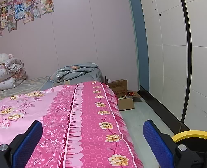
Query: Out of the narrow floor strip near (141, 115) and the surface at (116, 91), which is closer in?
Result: the narrow floor strip near (141, 115)
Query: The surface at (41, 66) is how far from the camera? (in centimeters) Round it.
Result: 181 cm
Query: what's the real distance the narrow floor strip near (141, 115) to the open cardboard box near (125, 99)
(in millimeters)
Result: 316 mm
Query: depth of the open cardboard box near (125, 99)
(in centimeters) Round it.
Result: 165 cm
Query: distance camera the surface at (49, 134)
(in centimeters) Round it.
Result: 39 cm
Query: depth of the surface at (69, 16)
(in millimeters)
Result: 1622 mm
